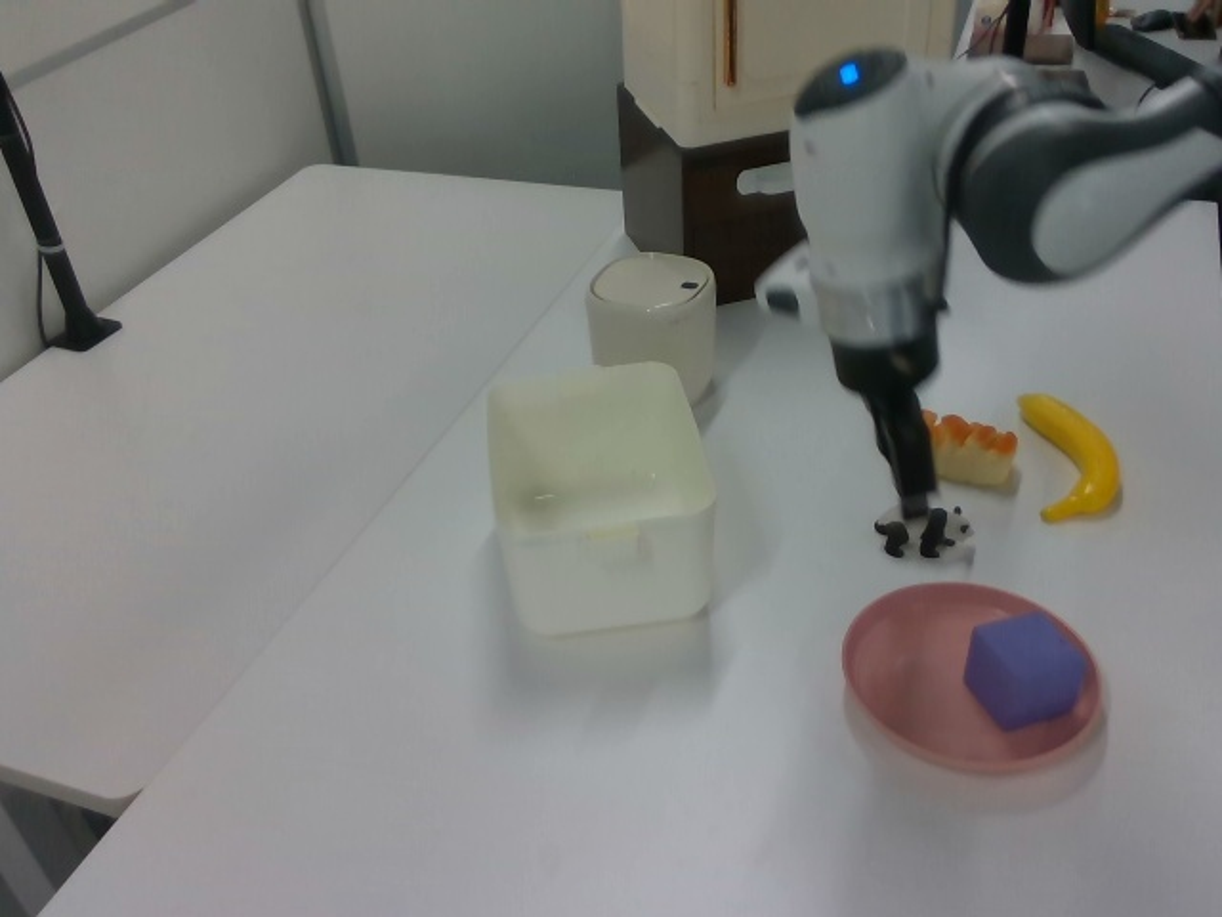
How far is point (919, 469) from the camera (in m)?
0.811
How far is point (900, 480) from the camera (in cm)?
81.6
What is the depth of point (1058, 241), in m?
0.644
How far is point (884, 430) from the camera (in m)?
0.847
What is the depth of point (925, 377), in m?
0.809
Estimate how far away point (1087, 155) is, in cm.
62.9
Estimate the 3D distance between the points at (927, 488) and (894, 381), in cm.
8.6
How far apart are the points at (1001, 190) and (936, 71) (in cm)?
9.9
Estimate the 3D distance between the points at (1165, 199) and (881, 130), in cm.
16.2
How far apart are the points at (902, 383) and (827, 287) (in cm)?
9.3
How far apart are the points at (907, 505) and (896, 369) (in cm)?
10.0
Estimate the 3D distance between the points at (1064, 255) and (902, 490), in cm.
22.3
